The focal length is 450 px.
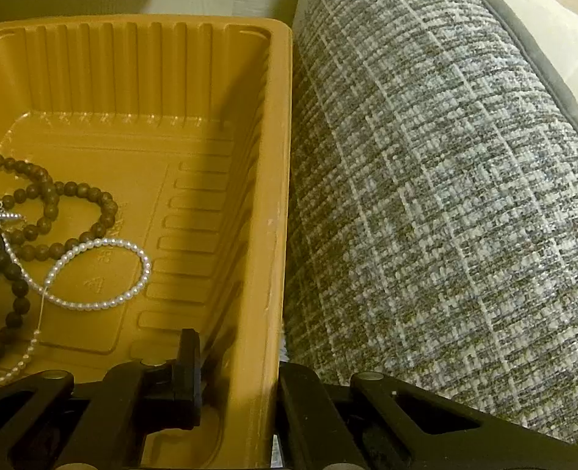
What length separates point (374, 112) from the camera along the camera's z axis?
0.187 metres

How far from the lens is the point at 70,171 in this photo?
23.4 centimetres

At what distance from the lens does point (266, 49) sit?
243 millimetres

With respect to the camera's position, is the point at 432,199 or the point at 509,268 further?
the point at 432,199

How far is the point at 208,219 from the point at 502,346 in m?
0.153

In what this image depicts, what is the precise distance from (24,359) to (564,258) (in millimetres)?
207

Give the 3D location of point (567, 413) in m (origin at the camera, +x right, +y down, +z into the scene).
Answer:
(0.089, 0.054, 0.115)

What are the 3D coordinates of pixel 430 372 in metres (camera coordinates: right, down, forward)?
(0.049, 0.046, 0.146)

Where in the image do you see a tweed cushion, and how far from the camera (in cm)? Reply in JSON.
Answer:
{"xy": [454, 176], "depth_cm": 15.9}

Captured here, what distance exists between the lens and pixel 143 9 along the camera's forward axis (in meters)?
0.336

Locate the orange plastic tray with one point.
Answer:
(274, 153)

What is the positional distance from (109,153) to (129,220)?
0.185ft

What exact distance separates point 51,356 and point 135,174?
0.375 feet

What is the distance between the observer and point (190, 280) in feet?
0.669

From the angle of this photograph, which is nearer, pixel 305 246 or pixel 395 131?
pixel 395 131

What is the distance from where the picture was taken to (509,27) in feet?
0.593

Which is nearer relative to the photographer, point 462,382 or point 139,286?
point 462,382

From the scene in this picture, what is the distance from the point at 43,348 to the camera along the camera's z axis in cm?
16.6

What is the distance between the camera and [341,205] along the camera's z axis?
0.625ft

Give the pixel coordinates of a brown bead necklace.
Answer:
[40,201]

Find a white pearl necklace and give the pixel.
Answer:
(87, 274)
